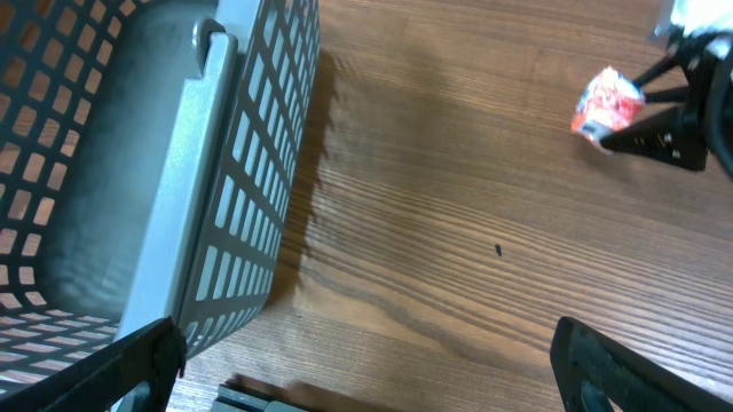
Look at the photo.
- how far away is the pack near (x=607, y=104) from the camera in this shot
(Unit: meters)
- about 0.353 meters
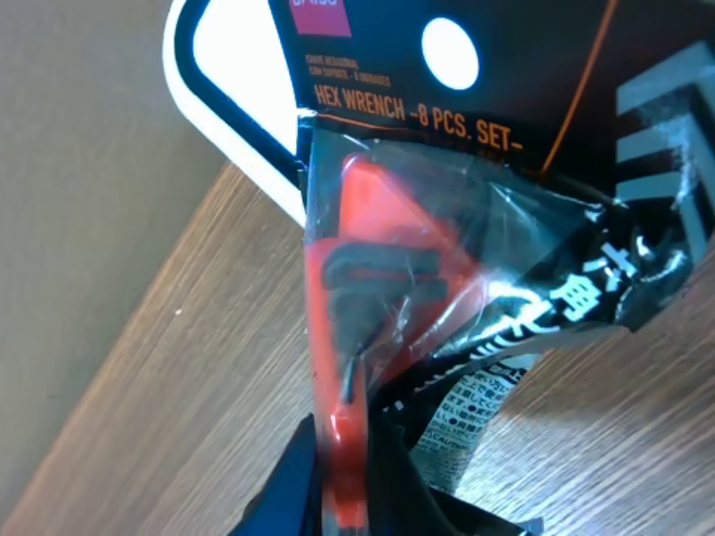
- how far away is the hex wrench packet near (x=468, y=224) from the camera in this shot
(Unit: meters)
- about 0.076 meters
